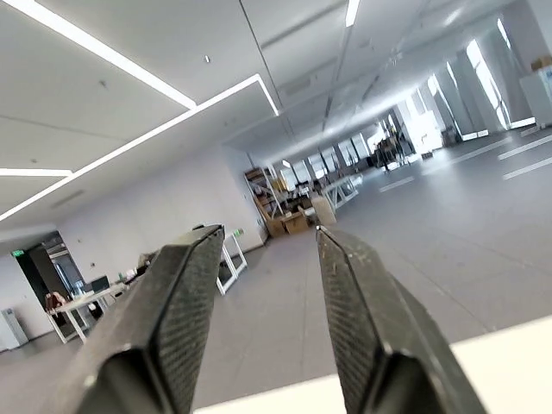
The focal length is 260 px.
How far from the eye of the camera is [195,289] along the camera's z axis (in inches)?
2.86

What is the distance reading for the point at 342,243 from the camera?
3.02 inches

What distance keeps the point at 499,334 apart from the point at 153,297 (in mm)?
459

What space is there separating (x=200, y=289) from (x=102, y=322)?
2.5 cm

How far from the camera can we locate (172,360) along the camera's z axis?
0.060 meters

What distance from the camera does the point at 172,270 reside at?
0.067 meters

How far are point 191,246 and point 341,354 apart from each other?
51 millimetres

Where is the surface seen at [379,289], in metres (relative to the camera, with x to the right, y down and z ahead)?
(0.024, 0.016, 0.061)

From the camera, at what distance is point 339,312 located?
0.073m

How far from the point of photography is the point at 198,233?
0.087 metres

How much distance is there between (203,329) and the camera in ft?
0.256

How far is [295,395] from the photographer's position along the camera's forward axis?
38.7 centimetres

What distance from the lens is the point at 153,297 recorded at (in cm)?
6.0

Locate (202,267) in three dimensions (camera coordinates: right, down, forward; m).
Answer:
(-0.022, 0.014, 0.078)

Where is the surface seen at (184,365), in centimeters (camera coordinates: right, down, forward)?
(-2.3, 3.6, 6.6)

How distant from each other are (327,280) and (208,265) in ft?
0.127

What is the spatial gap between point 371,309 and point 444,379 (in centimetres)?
1.6

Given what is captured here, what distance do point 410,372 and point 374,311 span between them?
0.012 metres
